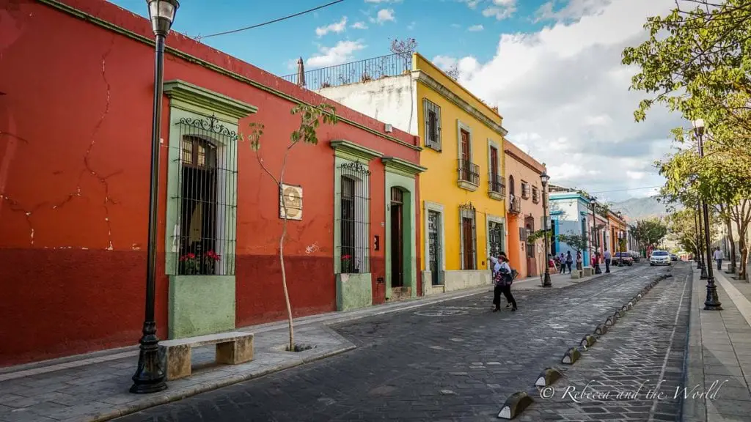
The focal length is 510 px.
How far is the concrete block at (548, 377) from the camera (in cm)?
525.0
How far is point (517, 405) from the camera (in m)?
4.223
